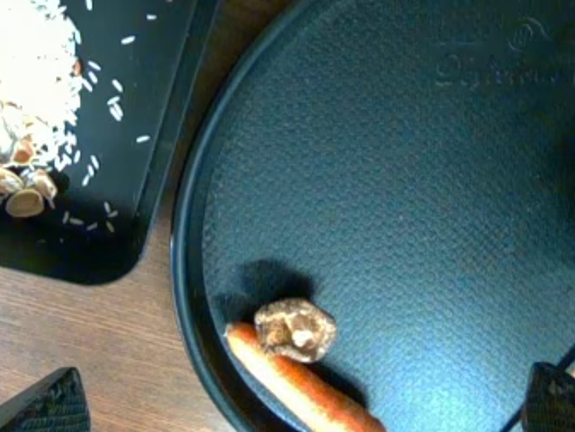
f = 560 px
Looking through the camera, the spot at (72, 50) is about 26.3cm away.
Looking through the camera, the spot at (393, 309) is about 33.7cm away.
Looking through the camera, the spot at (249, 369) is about 32.9cm away.
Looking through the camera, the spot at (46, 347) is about 32.0cm away.
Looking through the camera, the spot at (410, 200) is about 31.3cm away.
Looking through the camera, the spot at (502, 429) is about 38.1cm away.
